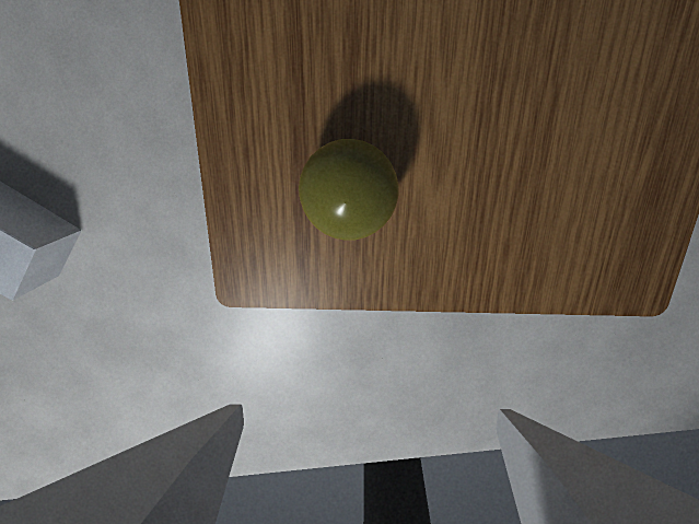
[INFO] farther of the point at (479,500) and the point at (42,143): The point at (479,500)
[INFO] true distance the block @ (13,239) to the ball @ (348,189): 0.221m
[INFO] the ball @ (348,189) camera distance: 0.221m
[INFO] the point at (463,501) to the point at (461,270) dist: 1.653m
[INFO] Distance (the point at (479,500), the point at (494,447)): 1.505m
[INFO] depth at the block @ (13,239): 0.260m
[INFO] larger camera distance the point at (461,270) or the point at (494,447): The point at (494,447)
